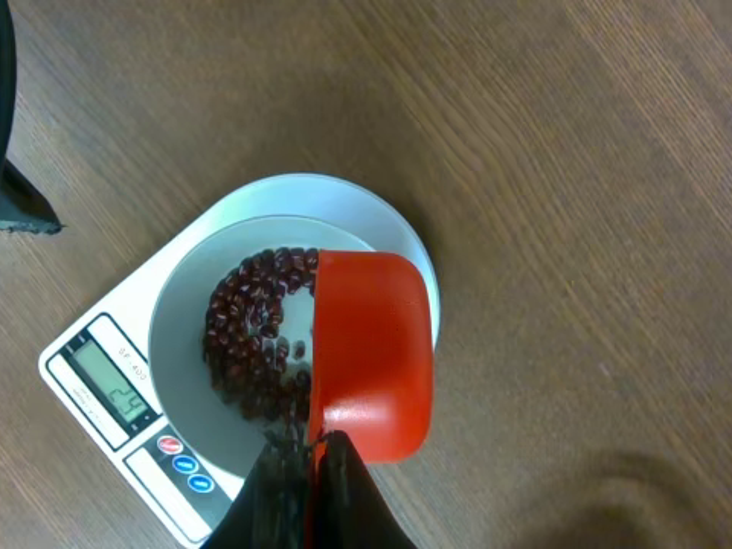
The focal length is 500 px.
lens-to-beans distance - 26cm
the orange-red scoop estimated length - 5cm
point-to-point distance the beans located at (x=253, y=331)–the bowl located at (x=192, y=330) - 3cm
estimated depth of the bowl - 25cm
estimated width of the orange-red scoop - 3cm
